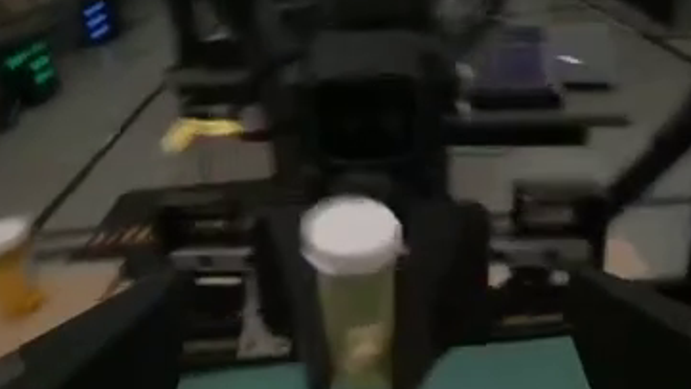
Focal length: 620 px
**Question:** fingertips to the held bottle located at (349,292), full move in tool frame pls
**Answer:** left 0.003 meters, down 0.029 meters and forward 0.054 meters

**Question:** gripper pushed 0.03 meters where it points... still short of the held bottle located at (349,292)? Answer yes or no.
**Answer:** yes

